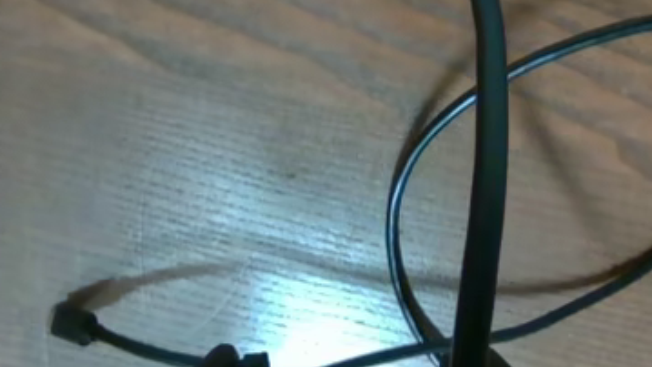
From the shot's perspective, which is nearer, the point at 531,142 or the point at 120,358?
the point at 531,142

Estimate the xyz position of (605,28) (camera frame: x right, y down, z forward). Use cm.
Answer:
(9.5, -5.3, 19.3)

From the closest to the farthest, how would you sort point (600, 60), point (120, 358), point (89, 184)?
1. point (600, 60)
2. point (89, 184)
3. point (120, 358)

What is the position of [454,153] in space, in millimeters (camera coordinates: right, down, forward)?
(46, -11, 209)

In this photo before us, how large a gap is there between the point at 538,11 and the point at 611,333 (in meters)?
0.127

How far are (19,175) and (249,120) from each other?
3.49 inches

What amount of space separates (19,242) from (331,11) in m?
0.146

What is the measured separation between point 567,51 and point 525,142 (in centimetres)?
3.4

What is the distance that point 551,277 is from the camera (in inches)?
8.68

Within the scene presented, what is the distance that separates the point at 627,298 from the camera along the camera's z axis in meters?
0.221

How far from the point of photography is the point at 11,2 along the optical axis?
8.03 inches

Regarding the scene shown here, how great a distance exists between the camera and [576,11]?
7.60 inches

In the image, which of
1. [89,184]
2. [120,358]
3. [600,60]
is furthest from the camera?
[120,358]

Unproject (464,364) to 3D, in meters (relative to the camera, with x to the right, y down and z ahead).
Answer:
(0.020, 0.026, 0.085)

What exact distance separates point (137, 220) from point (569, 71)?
0.541ft

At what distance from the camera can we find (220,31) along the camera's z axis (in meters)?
0.202

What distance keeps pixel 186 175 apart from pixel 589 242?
151 millimetres

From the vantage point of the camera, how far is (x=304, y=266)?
22.5cm

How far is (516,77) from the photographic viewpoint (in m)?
0.201

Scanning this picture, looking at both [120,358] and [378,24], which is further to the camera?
[120,358]

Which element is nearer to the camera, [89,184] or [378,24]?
[378,24]

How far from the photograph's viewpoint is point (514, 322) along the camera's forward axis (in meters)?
0.227

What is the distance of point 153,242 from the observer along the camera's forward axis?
22.6 cm
